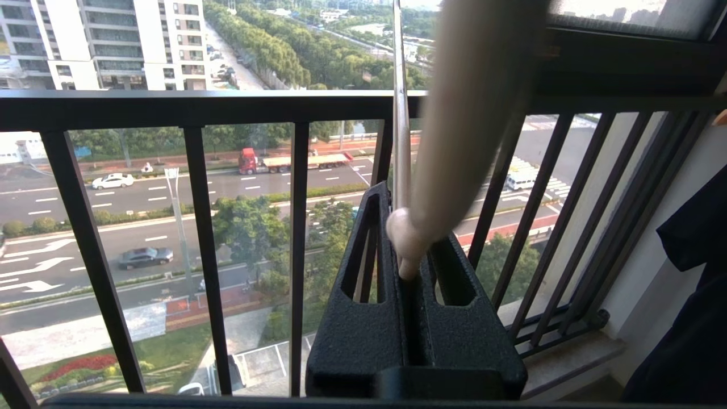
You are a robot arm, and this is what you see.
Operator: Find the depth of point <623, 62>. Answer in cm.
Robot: 57.6 cm.
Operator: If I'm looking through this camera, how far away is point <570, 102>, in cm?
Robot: 54.7 cm.
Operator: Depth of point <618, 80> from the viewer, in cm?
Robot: 58.1 cm.
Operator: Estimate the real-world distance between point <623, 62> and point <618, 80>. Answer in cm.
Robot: 2.8 cm.
